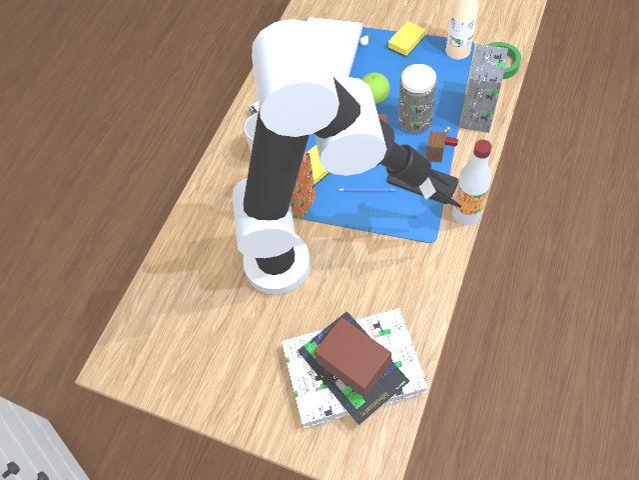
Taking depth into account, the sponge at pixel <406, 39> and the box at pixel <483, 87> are 32 centimeters apart.
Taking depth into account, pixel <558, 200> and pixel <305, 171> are 117 centimeters apart.
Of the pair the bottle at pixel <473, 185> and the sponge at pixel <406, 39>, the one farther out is the sponge.
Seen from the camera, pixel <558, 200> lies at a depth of 206 centimeters.
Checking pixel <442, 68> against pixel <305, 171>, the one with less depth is pixel <305, 171>.
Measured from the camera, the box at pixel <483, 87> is 130 centimeters away.
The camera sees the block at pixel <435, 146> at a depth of 134 centimeters.
